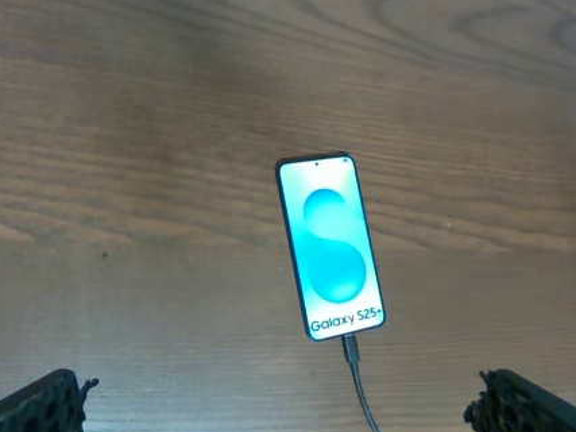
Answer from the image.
How far to the left or right of where the gripper is pointing is the phone seen at (319, 178)?
=> 36 millimeters to the right
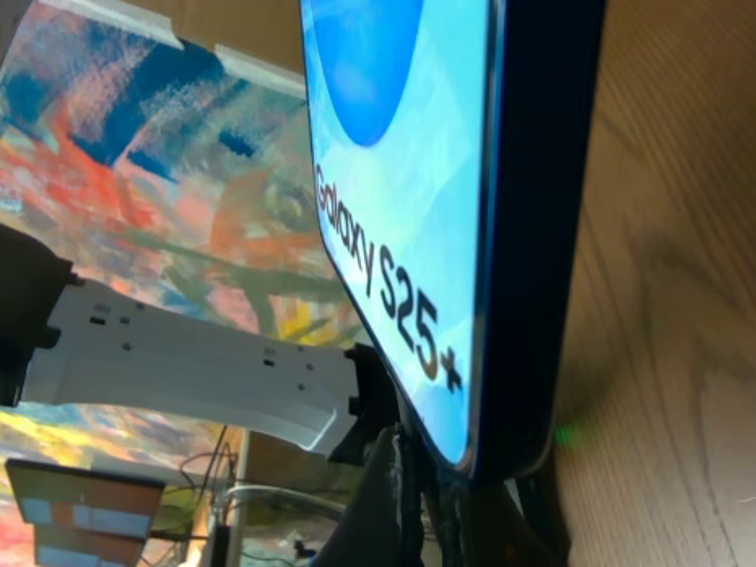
How far to the left or right of where the gripper is pointing is the phone seen at (451, 64)?
=> 3 millimeters to the right
